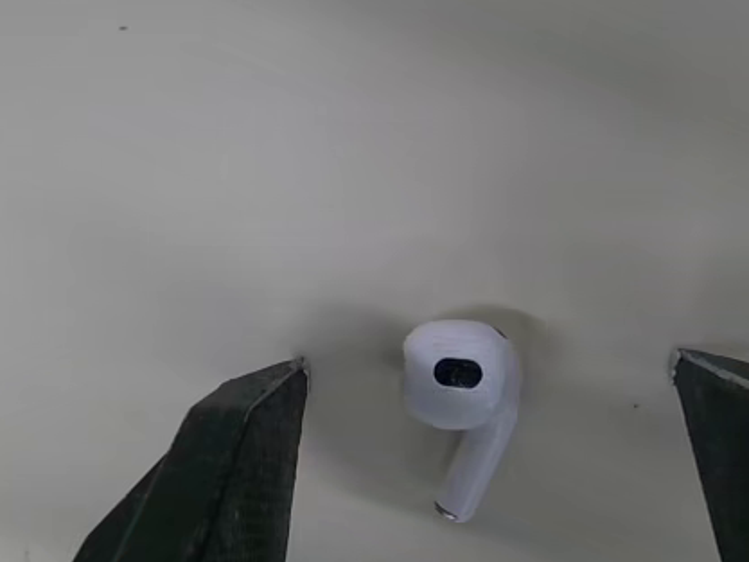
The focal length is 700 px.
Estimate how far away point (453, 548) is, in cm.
12.1
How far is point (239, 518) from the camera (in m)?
0.070
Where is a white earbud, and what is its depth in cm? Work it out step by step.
Position in the image: (462, 368)
Endpoints: (422, 421), (516, 421)
Size in pixels = 516 − 422 = 94 px
True size ≈ 1.5 cm
Distance = focal length × true size ÷ size in pixels = 700 × 1.5 ÷ 94 = 11.2 cm
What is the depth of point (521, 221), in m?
0.107
